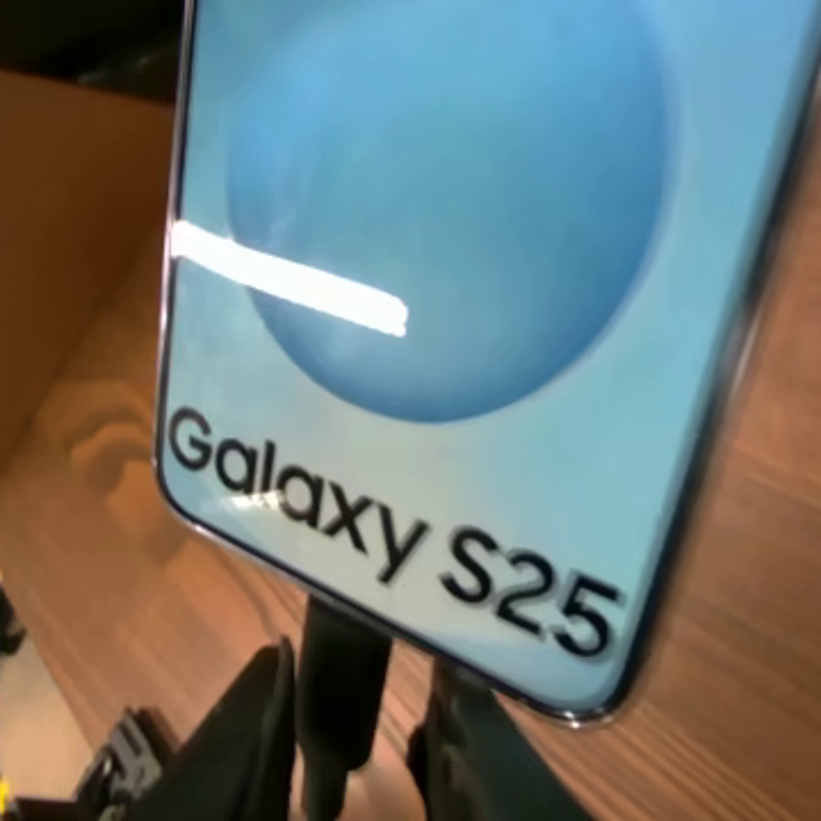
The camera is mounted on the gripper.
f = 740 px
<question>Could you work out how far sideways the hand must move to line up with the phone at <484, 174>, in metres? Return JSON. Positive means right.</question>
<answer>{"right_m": 0.011}</answer>
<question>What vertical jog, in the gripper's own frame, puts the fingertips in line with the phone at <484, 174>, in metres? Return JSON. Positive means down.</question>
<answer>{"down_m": -0.062}</answer>
